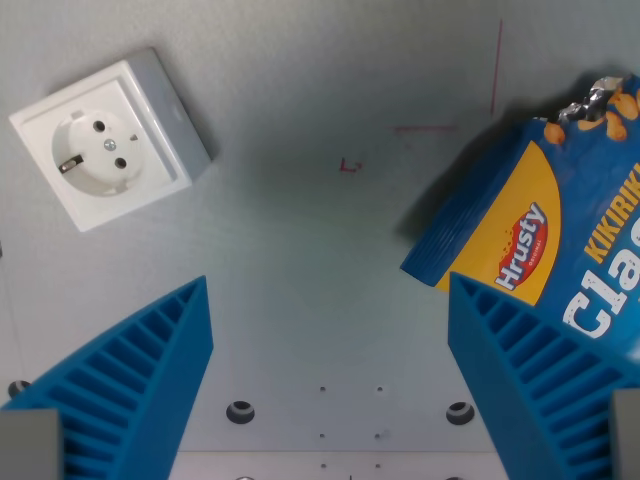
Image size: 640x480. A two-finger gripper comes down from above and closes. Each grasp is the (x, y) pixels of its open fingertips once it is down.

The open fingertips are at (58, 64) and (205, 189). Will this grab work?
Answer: Yes

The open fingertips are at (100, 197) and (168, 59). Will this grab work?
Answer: No

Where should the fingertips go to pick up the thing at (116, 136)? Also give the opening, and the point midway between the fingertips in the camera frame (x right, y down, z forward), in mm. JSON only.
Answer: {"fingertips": [[108, 42], [132, 222]], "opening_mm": 89, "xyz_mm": [-100, -54, 301]}

